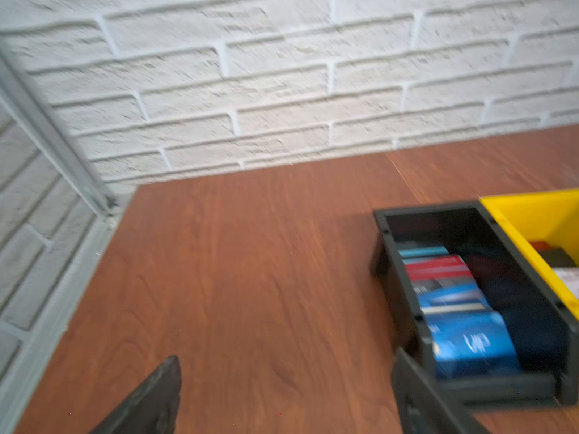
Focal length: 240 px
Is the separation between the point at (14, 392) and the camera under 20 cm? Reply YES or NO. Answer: NO
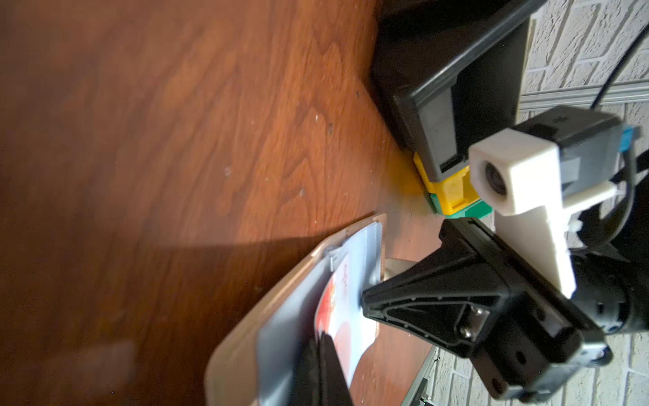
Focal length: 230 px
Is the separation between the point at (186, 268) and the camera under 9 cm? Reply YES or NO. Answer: YES
